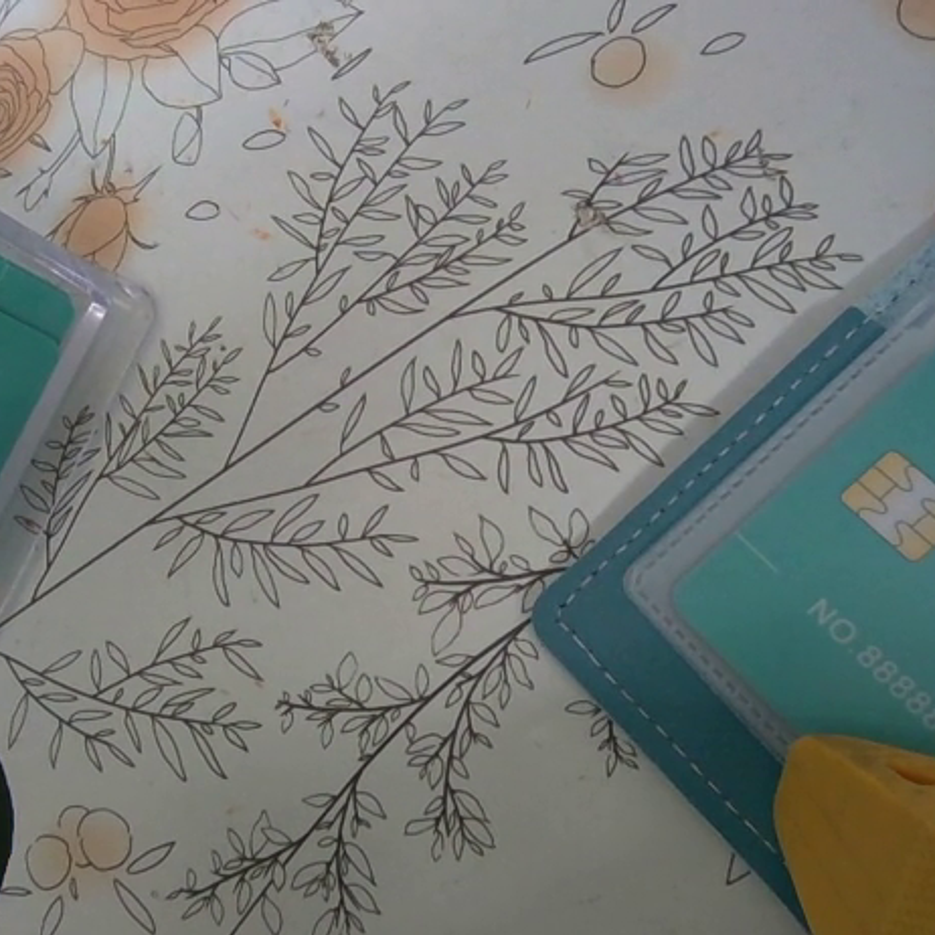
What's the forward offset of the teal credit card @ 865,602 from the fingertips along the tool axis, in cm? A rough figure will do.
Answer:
1 centimeter
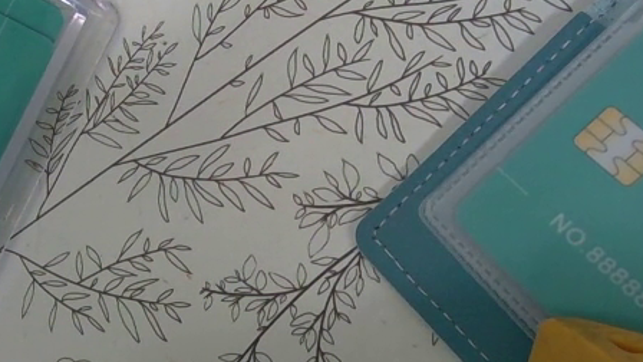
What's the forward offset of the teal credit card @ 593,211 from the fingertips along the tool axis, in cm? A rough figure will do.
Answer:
1 centimeter
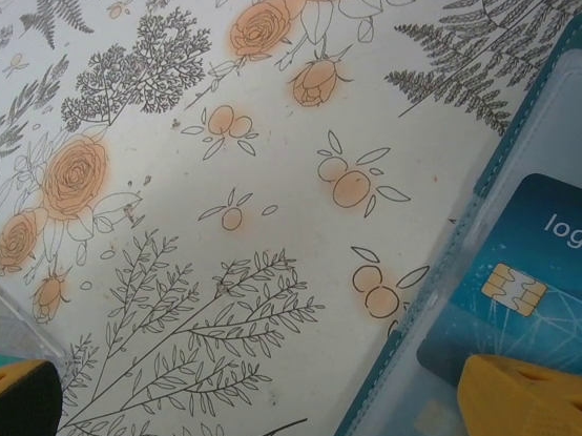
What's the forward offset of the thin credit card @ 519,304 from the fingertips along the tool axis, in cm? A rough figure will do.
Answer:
1 centimeter
